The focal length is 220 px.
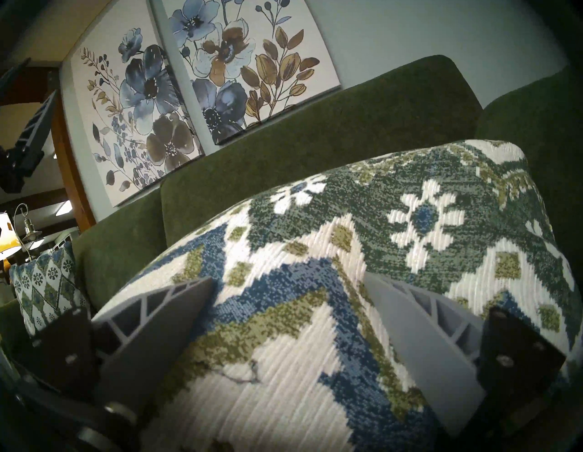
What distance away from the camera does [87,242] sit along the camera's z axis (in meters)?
0.923

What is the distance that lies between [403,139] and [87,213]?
198.7 centimetres

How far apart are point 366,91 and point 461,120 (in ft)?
0.750

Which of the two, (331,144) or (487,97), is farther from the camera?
(487,97)

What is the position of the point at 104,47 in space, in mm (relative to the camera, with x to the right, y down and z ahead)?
(-1125, -1084, 1005)

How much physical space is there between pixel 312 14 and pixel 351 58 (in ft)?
0.829

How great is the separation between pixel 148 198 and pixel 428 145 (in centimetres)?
92.6

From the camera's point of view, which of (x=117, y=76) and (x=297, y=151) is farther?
(x=117, y=76)

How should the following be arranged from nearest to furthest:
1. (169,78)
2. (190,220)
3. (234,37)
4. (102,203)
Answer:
(190,220) < (234,37) < (169,78) < (102,203)

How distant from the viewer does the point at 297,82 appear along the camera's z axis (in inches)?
33.36

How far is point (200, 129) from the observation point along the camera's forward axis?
1.038 meters

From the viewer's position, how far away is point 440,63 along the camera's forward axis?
46.2cm

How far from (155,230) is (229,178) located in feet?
1.232

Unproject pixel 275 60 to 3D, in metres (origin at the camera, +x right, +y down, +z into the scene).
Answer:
(-0.052, -0.670, 0.840)

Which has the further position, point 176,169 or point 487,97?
point 176,169

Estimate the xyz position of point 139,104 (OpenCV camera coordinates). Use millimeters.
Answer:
(-799, -642, 1058)

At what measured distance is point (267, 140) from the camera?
60.2 centimetres

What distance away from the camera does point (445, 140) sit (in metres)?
0.427

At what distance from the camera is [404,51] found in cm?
73.3

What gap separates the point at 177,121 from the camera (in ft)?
3.382

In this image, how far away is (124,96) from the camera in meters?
1.065

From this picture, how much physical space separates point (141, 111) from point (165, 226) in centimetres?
77.9

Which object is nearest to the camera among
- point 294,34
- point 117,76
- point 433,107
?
point 433,107
